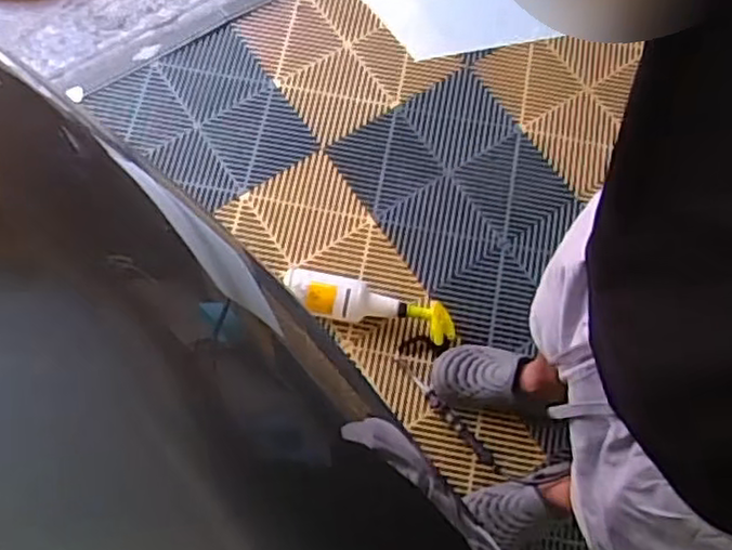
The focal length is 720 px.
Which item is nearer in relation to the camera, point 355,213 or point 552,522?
point 552,522

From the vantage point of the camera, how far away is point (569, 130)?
62.04 inches

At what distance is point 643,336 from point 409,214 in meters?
1.087

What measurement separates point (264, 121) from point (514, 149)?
1.798 feet

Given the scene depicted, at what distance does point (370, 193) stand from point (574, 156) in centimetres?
45.3

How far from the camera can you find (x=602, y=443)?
0.698m

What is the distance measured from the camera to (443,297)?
146.8 cm

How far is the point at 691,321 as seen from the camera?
38.2 centimetres

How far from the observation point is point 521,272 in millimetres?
1485

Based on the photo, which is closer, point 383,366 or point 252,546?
point 252,546

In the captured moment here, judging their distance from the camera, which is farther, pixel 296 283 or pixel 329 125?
pixel 329 125

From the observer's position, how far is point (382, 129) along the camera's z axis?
1575 millimetres

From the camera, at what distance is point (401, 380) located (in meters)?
1.392

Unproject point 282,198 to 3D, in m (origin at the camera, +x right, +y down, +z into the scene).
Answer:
(-0.172, -0.157, 1.479)

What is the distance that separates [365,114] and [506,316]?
53.6 cm

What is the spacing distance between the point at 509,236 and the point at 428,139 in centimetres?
28.1

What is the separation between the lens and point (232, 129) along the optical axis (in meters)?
1.559

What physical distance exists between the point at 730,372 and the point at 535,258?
1.153 metres

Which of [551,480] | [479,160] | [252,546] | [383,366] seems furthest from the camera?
[479,160]

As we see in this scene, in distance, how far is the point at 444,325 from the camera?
4.579 feet

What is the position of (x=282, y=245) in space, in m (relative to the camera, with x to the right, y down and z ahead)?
(-0.169, -0.060, 1.453)

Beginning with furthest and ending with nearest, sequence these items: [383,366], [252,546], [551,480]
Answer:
[383,366]
[551,480]
[252,546]

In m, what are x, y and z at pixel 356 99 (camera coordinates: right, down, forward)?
(-0.020, -0.388, 1.588)
